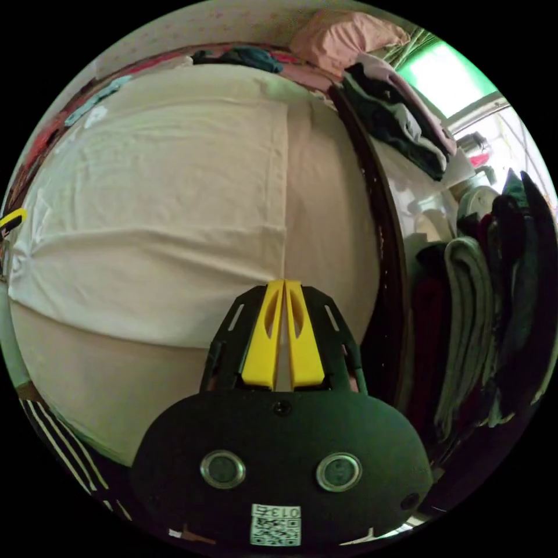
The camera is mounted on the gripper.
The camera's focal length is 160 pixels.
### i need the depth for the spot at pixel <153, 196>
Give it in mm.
150

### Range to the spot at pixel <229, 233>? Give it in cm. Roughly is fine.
17

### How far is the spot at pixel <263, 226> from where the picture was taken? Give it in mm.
185

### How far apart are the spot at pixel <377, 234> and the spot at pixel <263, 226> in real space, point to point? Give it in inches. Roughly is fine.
7

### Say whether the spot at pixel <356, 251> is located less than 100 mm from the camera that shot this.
No

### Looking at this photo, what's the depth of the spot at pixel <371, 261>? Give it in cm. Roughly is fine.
23

